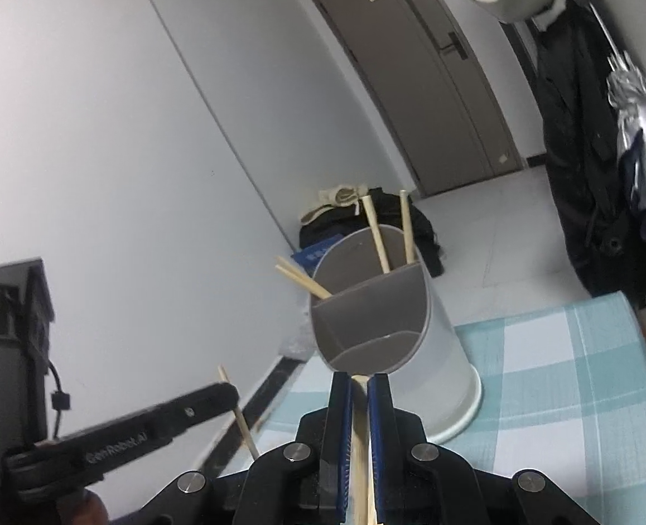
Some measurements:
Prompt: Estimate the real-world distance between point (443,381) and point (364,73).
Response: 2.61 metres

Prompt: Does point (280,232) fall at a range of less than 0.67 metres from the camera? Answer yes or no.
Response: no

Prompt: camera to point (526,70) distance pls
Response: 0.69 metres

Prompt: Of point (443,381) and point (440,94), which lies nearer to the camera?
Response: point (443,381)

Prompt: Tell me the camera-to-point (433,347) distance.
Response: 0.24 metres

